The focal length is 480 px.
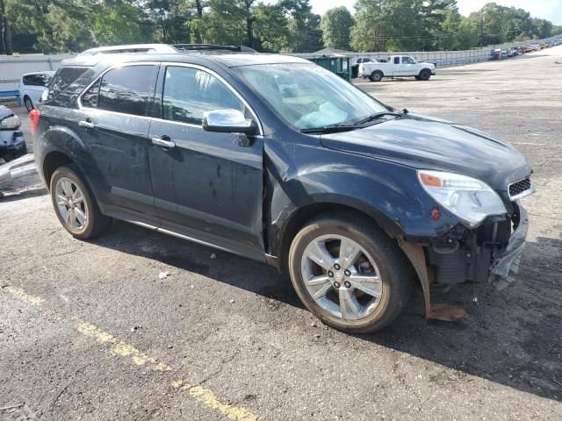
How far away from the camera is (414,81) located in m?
34.3

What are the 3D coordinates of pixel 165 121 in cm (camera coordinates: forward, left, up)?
(386, 93, 72)

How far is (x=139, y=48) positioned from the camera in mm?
4516

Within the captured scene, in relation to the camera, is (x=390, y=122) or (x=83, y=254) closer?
(x=390, y=122)

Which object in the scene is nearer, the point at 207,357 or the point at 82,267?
the point at 207,357

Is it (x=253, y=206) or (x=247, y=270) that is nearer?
(x=253, y=206)

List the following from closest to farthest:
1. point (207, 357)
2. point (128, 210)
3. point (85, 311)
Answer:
point (207, 357)
point (85, 311)
point (128, 210)

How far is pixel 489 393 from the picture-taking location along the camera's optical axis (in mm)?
2613

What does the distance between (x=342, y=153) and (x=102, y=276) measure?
246cm

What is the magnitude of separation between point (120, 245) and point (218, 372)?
247 centimetres

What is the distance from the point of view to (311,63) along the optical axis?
4578 mm

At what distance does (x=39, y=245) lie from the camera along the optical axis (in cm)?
495

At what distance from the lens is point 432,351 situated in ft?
9.86

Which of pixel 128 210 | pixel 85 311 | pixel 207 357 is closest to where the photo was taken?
pixel 207 357

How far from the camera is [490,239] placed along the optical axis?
295cm

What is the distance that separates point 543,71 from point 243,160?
136ft

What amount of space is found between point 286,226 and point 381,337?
973 millimetres

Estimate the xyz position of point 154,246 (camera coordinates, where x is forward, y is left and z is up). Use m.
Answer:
(4.83, 1.28, -0.37)

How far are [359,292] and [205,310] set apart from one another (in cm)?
118

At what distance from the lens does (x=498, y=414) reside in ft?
8.05

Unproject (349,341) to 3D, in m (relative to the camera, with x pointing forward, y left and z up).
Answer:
(3.15, -0.45, -0.87)

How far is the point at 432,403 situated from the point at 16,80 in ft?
93.6

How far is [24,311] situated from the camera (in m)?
3.64
